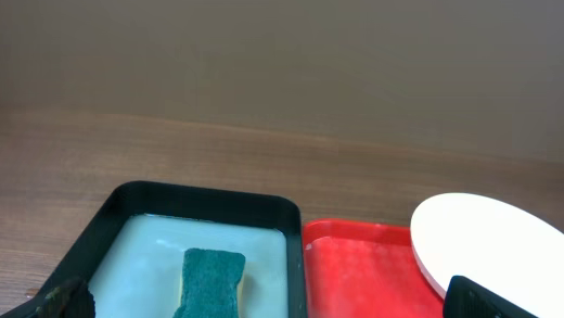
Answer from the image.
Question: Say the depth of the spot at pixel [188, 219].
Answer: Approximately 37.5 centimetres.

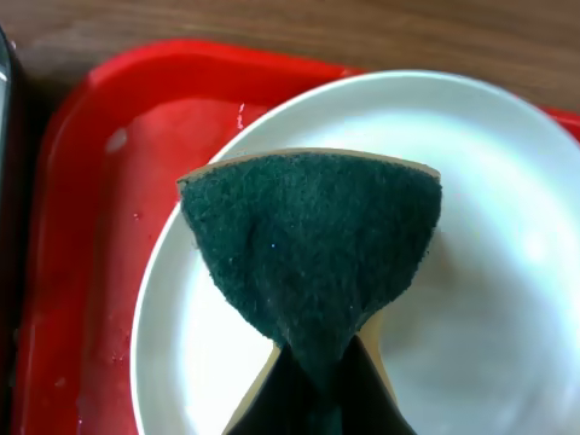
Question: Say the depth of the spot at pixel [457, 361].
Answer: Approximately 16.9 centimetres.

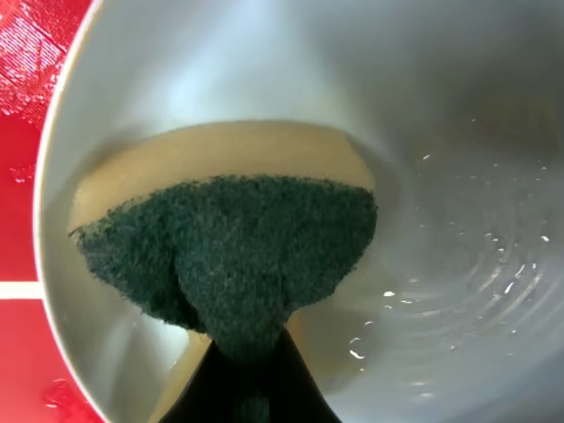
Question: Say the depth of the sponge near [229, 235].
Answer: Approximately 7.1 centimetres.

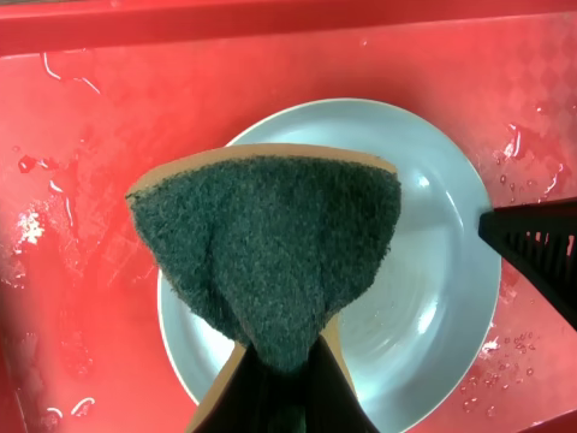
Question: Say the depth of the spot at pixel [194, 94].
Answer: Approximately 18.9 centimetres.

